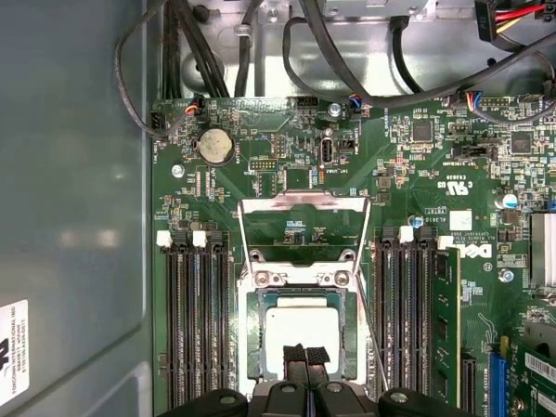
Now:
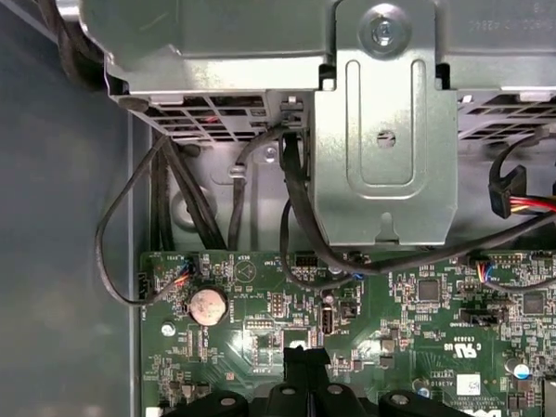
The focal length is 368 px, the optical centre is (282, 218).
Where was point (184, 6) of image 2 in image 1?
out of view
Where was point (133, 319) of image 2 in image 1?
[145, 158]
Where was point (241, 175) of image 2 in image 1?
[247, 34]
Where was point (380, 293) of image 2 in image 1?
[376, 135]
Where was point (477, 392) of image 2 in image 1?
[469, 227]
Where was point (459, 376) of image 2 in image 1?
[451, 212]
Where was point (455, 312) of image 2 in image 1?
[447, 152]
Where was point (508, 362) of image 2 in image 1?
[497, 199]
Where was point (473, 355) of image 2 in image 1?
[465, 192]
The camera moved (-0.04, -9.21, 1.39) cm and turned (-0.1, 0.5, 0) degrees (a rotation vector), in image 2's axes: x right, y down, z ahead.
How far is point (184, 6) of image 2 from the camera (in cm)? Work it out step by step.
In image 1: out of view, so can't triangulate
Depth ≈ 12.5 cm
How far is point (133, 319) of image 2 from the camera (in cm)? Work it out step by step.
In image 1: (145, 158)
Lens distortion: small
With the camera's turn undone = (145, 158) rotated by (0.1, -0.5, 0) degrees = (141, 157)
Shift in y = 157 − 319 = -162 px
Pixels from centre = 157 − 218 = -61 px
Depth = (focal length × move down − pixels from centre × move ahead) / shift = (368 × (-9.21) − (-61) × 1.39) / (-162) = (-3389.28 − (-84.79)) / (-162) = -3304.49 / (-162) = 20.4 cm
